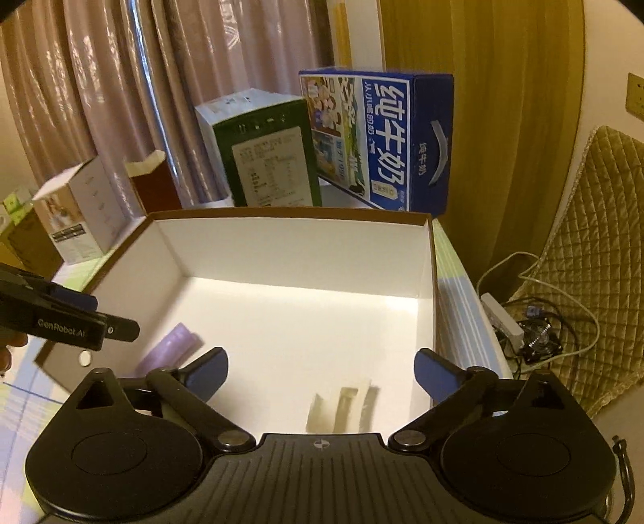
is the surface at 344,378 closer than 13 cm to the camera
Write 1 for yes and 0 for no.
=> 0
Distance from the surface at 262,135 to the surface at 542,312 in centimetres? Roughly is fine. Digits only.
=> 76
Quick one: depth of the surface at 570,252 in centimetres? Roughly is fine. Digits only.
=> 52
